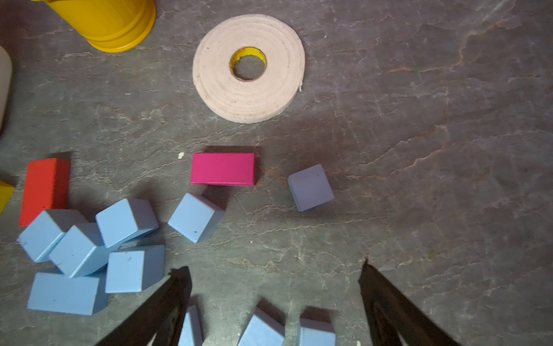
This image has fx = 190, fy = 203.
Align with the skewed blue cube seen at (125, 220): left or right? That's left.
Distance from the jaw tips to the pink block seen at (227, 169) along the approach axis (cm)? Looks like 10.3 cm.
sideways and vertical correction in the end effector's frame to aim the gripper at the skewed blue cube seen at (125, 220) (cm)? You'd move 12.7 cm to the left and 2.2 cm down.
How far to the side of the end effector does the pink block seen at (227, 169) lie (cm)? 4.5 cm to the left or so.
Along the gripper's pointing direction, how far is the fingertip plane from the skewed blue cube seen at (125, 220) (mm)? I'd say 66 mm.
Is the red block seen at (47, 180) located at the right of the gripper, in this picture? No.
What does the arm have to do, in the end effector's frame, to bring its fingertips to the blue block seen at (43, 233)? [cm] The hand-frame displacement from the fingertips to the blue block seen at (43, 233) is 19.8 cm to the left, 3.2 cm down and 6.2 cm forward.
